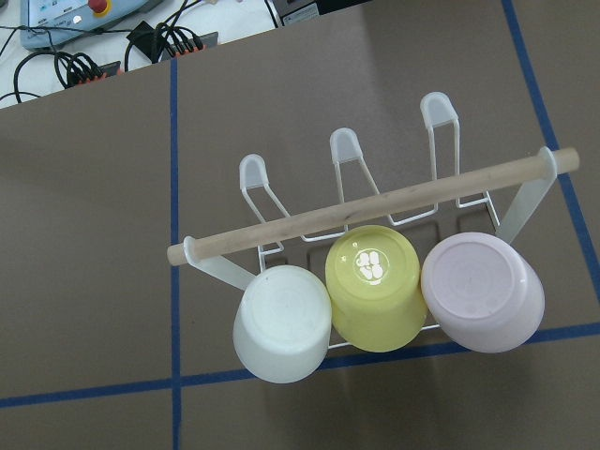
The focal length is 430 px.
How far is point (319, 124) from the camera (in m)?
0.483
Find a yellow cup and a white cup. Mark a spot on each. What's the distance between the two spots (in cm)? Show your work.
Yellow cup: pixel (371, 266), depth ≈ 25.9 cm
White cup: pixel (482, 291), depth ≈ 23.8 cm
Gap across the image ≈ 5.8 cm
Depth gap = 25.9 - 23.8 = 2.1 cm
Straight-line distance = √(gap across the image² + depth gap²) = √(5.8² + 2.1²) = 6.2 cm
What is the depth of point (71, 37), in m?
0.743
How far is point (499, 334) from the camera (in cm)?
24.3
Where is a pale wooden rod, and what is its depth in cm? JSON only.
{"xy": [516, 172], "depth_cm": 24.1}
